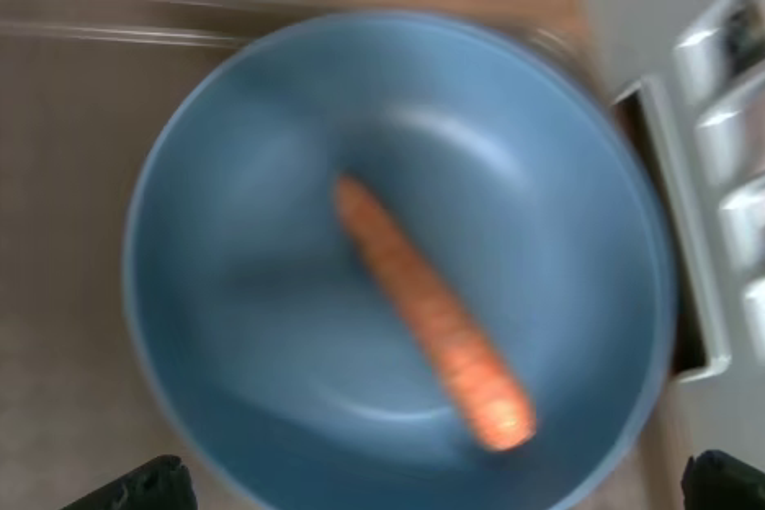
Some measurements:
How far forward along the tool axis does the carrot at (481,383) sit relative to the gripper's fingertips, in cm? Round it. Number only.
10
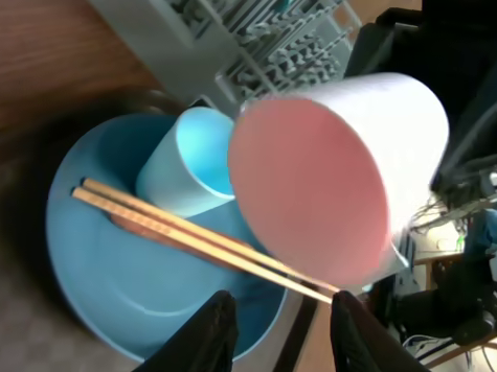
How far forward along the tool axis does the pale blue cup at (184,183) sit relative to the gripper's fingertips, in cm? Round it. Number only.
14
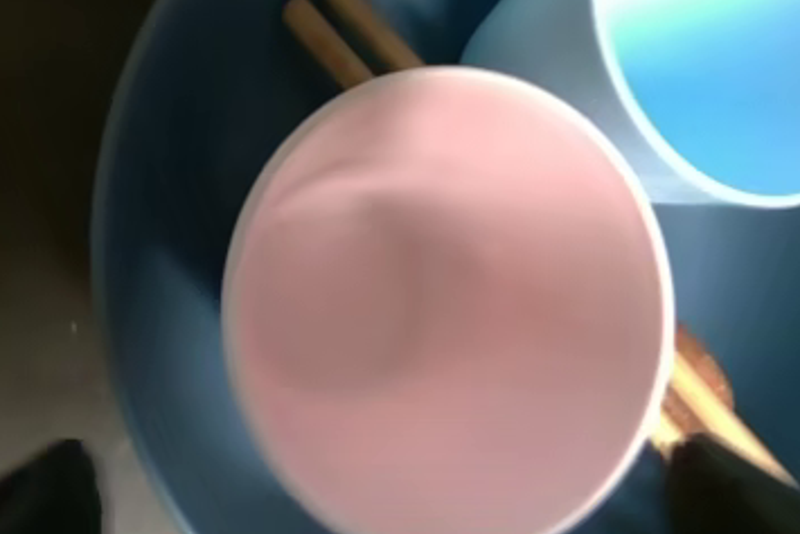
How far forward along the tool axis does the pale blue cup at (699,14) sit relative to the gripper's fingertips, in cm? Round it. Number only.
12
